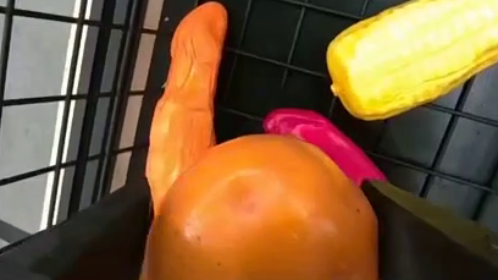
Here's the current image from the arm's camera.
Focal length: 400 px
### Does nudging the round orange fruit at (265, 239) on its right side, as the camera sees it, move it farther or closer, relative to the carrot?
Closer

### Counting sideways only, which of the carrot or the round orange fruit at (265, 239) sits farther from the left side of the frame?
The round orange fruit

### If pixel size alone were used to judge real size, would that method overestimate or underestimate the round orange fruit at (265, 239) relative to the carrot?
Overestimate

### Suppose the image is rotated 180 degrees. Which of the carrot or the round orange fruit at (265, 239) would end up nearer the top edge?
The round orange fruit

